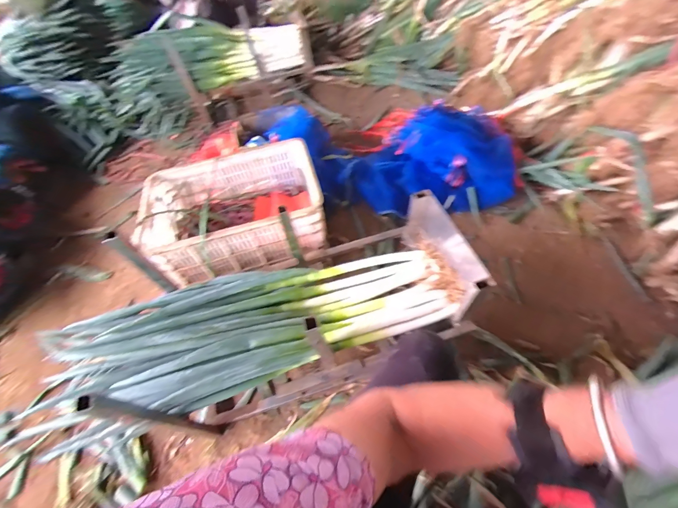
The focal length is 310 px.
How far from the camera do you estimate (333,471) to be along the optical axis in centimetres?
22.0

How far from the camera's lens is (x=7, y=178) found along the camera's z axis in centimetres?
137.4

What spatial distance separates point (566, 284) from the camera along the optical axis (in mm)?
1013

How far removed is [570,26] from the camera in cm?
114.6

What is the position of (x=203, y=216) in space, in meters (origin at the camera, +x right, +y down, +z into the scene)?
(-0.357, -0.098, 0.829)

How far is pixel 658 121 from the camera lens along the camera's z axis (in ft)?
3.06

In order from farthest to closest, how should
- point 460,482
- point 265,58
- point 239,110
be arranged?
point 239,110 > point 265,58 > point 460,482

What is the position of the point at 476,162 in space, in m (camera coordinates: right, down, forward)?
(0.514, -0.342, 1.174)

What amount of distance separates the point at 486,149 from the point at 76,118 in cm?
191.8

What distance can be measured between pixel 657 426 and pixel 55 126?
2.19 m

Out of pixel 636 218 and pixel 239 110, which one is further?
pixel 239 110

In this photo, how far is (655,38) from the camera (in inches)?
39.60

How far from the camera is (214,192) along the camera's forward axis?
3.520ft

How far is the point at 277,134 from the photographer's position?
123.2cm

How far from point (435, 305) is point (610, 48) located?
44.97 inches

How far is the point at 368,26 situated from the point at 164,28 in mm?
1085

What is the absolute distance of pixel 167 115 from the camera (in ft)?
5.27

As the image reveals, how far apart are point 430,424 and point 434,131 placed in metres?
1.14

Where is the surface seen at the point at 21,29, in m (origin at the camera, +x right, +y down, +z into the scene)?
(-1.372, -0.972, 1.360)

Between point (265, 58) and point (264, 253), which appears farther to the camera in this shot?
point (265, 58)

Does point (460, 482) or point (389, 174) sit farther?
point (389, 174)

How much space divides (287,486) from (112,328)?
77.5 cm

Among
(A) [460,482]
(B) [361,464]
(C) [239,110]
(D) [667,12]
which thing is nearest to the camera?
(B) [361,464]
